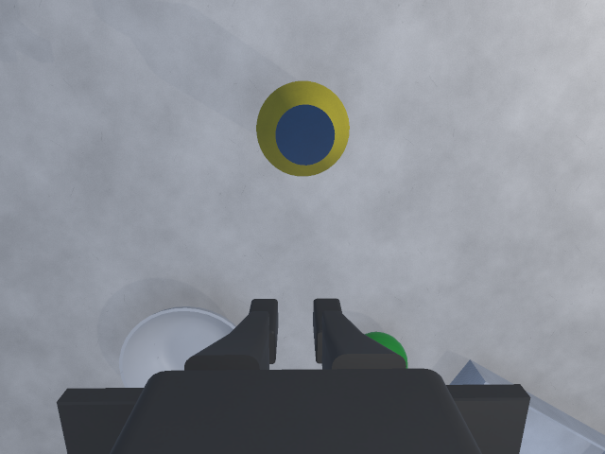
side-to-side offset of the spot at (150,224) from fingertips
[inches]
left 5.3
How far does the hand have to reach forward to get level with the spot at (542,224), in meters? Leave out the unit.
0.224
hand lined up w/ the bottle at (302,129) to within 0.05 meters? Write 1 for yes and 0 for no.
0
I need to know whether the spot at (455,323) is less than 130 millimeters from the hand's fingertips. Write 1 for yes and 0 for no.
0
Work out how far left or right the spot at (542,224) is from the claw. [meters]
right 0.236
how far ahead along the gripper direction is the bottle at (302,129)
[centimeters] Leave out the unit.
6.3
